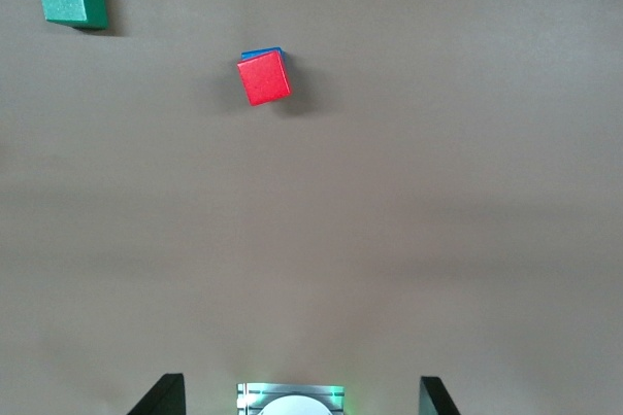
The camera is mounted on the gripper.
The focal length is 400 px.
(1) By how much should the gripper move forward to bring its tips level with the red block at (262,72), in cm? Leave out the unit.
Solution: 31.8
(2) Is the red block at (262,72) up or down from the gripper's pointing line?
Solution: up
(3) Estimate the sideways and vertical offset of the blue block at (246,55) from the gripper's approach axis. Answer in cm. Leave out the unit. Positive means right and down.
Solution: [-9.3, -25.0]
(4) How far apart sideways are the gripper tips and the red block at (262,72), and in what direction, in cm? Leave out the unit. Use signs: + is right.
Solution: -6.6
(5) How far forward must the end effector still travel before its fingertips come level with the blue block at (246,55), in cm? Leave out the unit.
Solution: 35.7
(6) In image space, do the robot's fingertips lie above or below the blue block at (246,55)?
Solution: below
